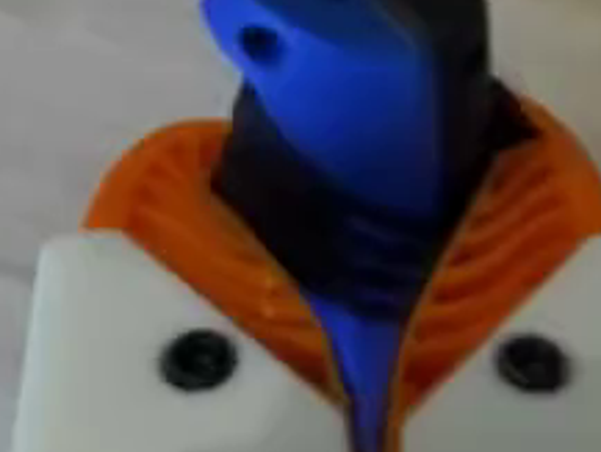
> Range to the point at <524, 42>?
Maybe 0.366 m.
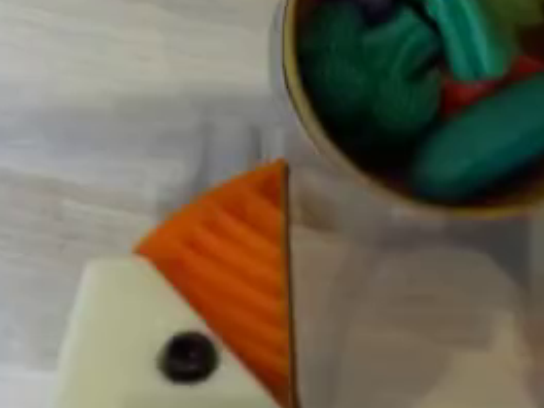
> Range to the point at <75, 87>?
Maybe 0.367 m.
